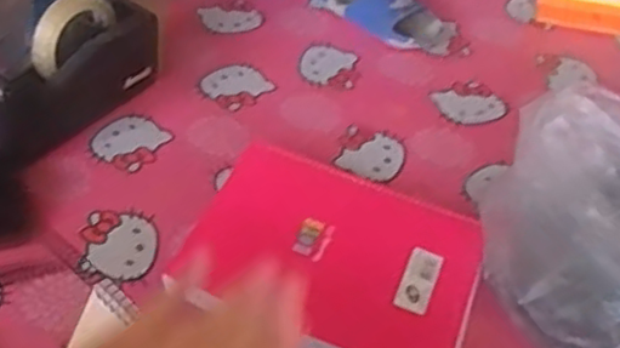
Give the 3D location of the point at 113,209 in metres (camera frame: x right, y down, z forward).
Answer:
(-0.194, 0.035, 0.760)

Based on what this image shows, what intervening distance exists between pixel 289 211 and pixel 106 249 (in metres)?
0.177

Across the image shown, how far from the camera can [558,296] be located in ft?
2.224

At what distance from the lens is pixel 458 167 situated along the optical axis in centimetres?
87.5

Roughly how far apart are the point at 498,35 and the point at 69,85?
1.936 feet

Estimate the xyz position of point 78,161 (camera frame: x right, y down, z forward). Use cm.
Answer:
(-24.0, -1.3, 79.4)

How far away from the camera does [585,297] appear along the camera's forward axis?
66.7 centimetres

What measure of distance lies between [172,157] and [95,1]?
18.3 centimetres

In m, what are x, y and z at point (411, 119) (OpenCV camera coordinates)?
(0.116, -0.063, 0.928)

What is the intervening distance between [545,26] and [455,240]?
0.475 metres

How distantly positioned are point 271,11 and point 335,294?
48.2cm

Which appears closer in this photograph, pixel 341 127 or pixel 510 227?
pixel 510 227

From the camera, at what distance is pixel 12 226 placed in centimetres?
71.4

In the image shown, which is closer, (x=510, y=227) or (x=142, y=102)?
(x=510, y=227)

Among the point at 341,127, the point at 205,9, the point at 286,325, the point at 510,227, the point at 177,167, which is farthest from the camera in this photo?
the point at 205,9

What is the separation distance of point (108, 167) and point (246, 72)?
0.230 m

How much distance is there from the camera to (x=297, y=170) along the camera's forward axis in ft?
2.637

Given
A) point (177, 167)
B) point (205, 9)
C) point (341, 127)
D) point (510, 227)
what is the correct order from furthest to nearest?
point (205, 9), point (341, 127), point (177, 167), point (510, 227)

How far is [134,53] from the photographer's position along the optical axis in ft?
2.691

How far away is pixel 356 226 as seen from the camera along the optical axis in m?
0.758

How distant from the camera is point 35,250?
2.305 feet

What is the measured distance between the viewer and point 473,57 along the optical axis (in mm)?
1038

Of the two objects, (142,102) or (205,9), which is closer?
(142,102)
